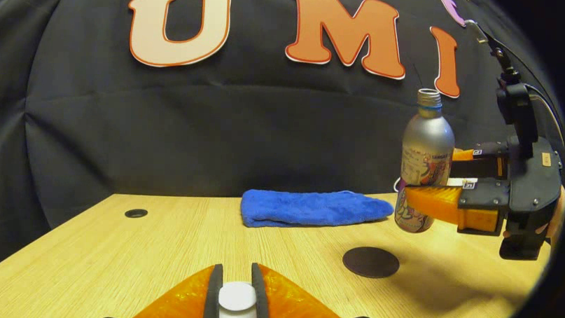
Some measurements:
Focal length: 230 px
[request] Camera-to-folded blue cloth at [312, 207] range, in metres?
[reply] 0.487 metres
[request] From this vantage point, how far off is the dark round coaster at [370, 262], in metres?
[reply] 0.306 metres
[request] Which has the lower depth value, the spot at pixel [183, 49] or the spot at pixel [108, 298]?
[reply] the spot at pixel [108, 298]
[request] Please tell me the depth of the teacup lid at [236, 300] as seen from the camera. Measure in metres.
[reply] 0.092 metres
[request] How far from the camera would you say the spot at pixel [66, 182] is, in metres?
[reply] 0.408 metres
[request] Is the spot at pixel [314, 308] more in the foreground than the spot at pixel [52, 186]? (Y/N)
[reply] Y
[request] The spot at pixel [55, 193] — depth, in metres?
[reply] 0.389 metres
